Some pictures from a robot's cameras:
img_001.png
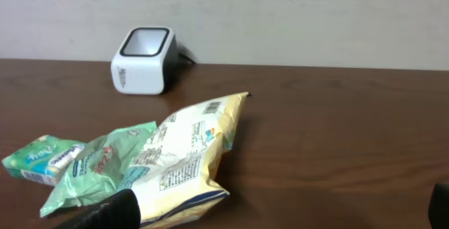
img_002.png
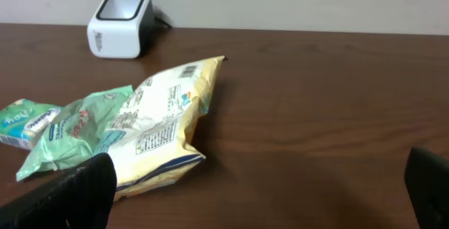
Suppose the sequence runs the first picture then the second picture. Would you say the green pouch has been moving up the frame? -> Yes
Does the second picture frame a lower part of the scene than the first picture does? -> Yes
